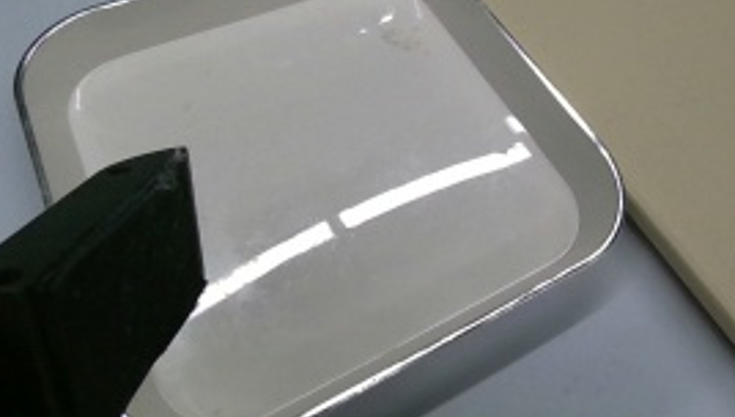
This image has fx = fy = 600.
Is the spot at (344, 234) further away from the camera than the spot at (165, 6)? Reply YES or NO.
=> NO.
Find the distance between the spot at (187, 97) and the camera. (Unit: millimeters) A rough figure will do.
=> About 206 mm.
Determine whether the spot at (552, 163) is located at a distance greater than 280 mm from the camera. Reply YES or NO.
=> NO.
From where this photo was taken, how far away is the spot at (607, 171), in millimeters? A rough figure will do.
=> About 178 mm.
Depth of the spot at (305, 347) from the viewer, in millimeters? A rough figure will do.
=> About 167 mm.
